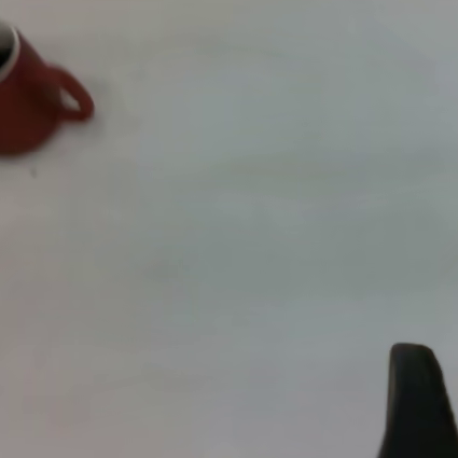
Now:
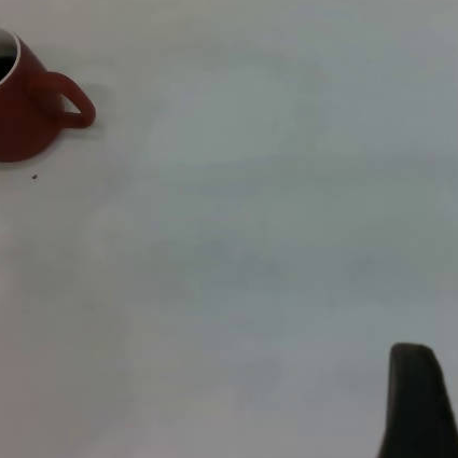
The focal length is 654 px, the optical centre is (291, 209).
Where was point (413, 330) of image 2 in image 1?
[412, 328]
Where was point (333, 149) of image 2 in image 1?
[333, 145]
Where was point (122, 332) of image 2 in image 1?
[119, 328]
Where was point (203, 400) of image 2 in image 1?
[200, 397]
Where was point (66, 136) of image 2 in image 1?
[64, 130]
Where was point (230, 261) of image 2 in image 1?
[228, 257]
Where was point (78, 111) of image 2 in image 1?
[76, 105]
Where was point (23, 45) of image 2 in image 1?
[21, 38]
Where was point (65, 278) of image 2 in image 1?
[62, 273]
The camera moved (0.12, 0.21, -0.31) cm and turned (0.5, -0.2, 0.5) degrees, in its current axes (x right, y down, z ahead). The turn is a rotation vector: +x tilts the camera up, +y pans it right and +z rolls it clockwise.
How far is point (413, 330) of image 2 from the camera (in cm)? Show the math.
Match in image 1: (412, 328)
Lens distortion: small
Without the rotation = (412, 328) rotated by (-0.5, 0.2, -0.5) degrees = (416, 333)
Shift in x = 416 - 413 = 3 px, too small to triangulate
Depth by eye ≈ 48.7 cm
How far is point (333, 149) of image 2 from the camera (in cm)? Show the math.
Match in image 1: (333, 145)
Lens distortion: small
Without the rotation = (333, 145) rotated by (-0.5, 0.2, -0.5) degrees = (335, 150)
Shift in x = 335 - 333 = 2 px, too small to triangulate
Depth by eye ≈ 56.9 cm
